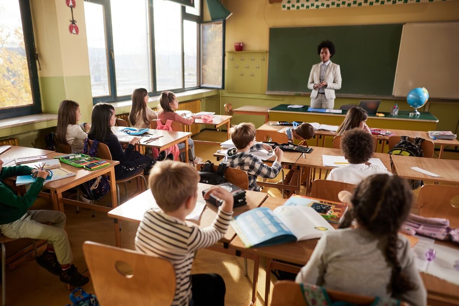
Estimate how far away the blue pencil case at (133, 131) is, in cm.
357.4
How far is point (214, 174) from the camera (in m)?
2.018
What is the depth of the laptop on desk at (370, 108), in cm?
428.9
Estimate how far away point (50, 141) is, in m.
3.266
